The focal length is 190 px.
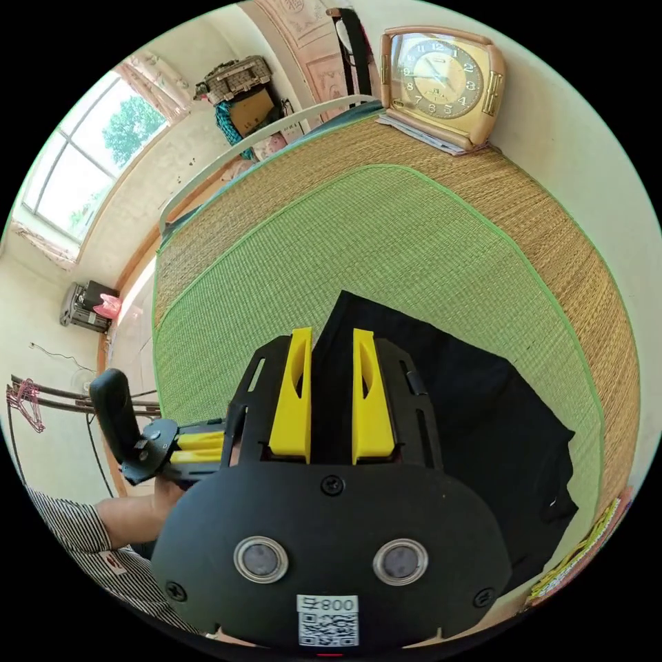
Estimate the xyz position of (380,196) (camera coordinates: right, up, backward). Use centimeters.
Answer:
(7.7, 22.4, -26.0)

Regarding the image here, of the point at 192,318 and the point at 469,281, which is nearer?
the point at 469,281

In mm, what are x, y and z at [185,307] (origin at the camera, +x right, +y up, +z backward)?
(-295, 55, -316)

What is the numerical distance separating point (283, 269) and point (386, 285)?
150mm

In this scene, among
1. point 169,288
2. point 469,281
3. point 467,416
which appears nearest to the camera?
point 467,416

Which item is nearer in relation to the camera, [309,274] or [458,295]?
[458,295]

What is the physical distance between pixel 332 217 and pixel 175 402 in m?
0.420

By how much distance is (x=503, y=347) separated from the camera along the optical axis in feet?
0.552

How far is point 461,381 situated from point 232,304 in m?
0.328

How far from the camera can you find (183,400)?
10.43 inches

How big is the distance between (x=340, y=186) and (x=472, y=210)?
0.227m

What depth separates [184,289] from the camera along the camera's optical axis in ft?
1.088

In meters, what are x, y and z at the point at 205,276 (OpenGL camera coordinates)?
(-0.251, 0.116, -0.320)

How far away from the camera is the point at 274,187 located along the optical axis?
0.339m

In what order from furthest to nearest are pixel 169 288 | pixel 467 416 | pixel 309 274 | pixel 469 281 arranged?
1. pixel 169 288
2. pixel 309 274
3. pixel 469 281
4. pixel 467 416

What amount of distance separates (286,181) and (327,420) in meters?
0.459

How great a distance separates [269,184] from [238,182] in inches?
5.61

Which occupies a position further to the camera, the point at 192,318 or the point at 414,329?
the point at 192,318

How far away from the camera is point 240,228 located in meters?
0.328

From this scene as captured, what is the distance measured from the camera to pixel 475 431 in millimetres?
156

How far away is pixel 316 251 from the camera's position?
0.264m

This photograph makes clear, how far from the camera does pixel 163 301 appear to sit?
1.139ft

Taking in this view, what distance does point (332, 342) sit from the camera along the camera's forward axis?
22.1cm
